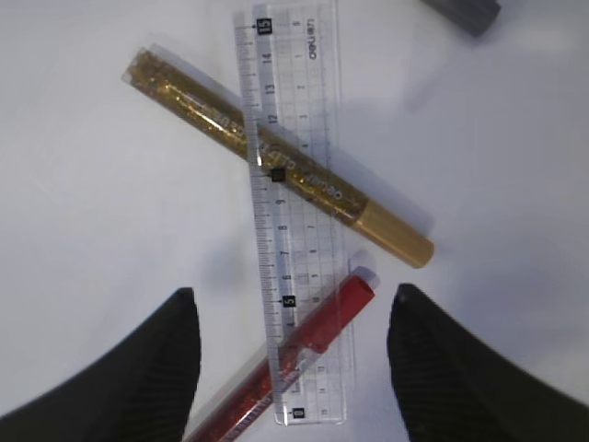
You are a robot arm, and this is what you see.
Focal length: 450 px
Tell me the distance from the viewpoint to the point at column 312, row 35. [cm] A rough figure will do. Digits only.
16
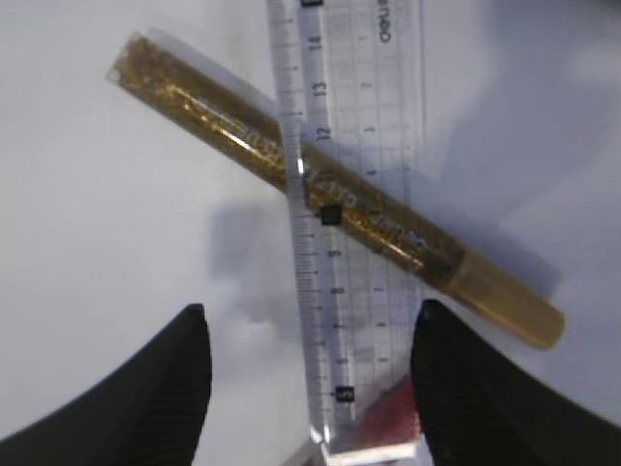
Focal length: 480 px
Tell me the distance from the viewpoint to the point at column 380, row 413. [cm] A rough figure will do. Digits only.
14
